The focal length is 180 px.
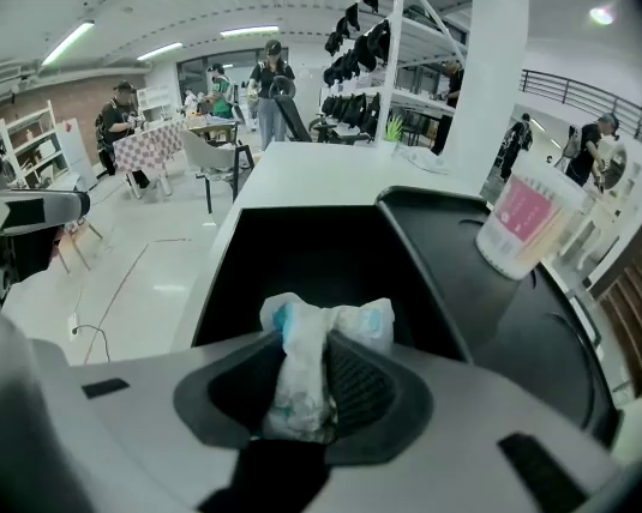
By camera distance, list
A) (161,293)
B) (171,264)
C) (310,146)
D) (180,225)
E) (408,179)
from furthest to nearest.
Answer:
(180,225) → (171,264) → (161,293) → (310,146) → (408,179)

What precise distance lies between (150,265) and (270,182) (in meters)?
1.43

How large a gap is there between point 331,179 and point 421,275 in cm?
31.4

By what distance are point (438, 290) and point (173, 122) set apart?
2.89m

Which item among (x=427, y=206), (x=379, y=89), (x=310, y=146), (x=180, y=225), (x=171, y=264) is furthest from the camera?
(x=180, y=225)

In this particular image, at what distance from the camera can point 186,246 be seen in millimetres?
1233

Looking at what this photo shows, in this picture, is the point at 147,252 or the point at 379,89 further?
the point at 147,252

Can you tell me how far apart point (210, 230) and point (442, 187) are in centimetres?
159.1

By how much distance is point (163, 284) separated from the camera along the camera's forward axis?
98.3 cm

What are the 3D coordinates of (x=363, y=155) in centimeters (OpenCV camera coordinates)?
(13.6, -31.6, 51.7)

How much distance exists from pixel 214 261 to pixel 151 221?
204.3 centimetres

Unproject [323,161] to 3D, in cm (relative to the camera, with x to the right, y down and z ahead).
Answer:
(0.9, -25.2, 44.2)

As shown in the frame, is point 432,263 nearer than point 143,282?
Yes

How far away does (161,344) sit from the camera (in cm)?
74.6

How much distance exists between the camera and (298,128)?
109.1 centimetres

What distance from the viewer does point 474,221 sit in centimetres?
14.6

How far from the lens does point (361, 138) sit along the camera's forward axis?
45.10 inches

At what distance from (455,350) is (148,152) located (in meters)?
2.55

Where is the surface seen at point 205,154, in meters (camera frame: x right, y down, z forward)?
(-0.749, -0.668, 0.945)

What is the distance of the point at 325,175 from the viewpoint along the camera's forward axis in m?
0.37

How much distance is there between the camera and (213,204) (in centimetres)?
165.3

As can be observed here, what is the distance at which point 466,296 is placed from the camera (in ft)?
0.29

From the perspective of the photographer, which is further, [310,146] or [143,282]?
[143,282]
